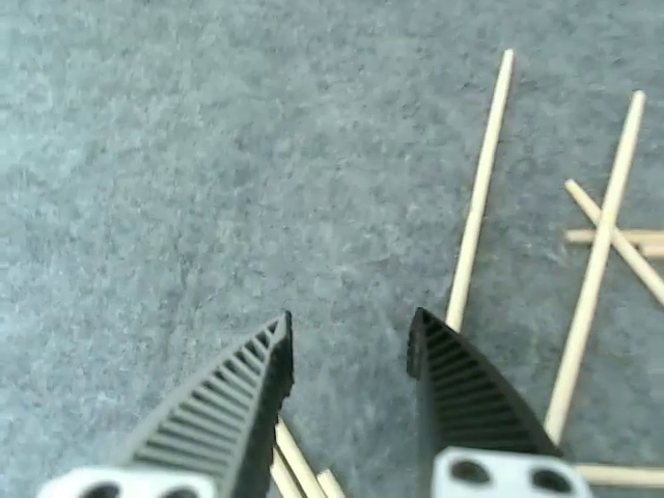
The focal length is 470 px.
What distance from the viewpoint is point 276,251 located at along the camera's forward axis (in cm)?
20.3

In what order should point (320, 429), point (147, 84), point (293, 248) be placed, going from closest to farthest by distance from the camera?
point (320, 429) < point (293, 248) < point (147, 84)

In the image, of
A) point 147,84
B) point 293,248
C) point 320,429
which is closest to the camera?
point 320,429

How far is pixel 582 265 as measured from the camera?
0.202 m

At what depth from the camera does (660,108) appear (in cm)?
23.2

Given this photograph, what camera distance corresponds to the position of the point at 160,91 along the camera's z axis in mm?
231

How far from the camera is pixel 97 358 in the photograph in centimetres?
18.6

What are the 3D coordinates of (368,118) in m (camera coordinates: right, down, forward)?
(0.019, -0.064, 0.228)

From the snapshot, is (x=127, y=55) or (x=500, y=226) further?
(x=127, y=55)

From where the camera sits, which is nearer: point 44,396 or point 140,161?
point 44,396

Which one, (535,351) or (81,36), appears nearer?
(535,351)

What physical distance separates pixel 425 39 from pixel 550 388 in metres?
0.179

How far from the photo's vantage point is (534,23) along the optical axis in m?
0.250

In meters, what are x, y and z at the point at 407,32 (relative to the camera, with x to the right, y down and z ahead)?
(0.041, -0.114, 0.247)

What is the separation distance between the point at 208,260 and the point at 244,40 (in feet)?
0.396

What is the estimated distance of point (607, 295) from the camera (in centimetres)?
19.8

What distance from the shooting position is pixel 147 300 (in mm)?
195

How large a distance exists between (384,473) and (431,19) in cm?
22.2

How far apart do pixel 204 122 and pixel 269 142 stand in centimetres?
3.3

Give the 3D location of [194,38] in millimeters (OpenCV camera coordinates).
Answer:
(-70, -109, 243)

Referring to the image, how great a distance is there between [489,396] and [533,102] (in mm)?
184

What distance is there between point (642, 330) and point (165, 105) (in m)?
0.235

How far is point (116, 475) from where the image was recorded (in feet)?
0.239
